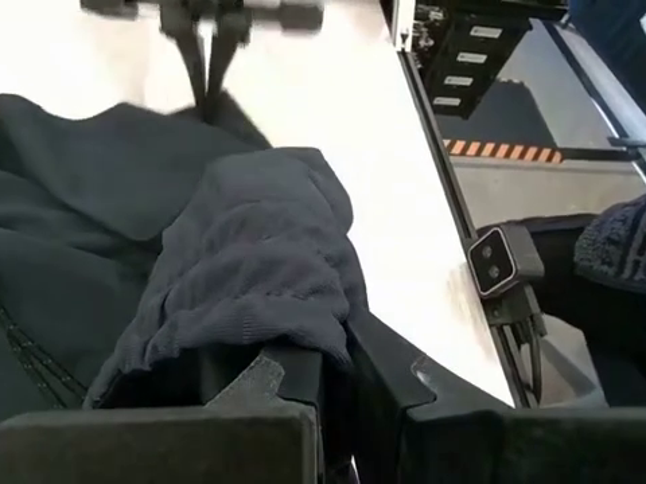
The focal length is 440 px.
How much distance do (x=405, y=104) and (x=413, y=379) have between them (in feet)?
1.498

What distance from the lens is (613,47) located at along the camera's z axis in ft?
6.522

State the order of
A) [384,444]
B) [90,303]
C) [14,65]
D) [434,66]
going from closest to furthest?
[384,444], [90,303], [14,65], [434,66]

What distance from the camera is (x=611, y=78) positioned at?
6.501 ft

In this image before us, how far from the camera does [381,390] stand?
0.221 feet

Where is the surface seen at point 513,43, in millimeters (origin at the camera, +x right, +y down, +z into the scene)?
(282, -295, 670)

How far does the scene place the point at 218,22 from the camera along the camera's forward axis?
0.333m

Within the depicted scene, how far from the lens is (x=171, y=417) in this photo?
1.34 inches

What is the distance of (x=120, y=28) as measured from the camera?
1.493 feet

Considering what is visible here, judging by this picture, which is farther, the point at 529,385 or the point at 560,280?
the point at 560,280

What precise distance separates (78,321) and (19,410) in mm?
56

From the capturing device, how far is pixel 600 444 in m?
0.037

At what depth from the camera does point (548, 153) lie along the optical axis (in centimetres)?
171.5

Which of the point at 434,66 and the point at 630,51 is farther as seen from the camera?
the point at 630,51

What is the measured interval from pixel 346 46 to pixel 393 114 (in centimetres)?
11.9

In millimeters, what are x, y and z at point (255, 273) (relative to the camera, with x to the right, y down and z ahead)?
(-16, 7, 99)

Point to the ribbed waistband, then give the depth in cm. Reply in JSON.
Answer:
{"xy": [259, 269], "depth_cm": 9.9}

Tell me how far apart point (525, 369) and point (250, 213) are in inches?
11.52
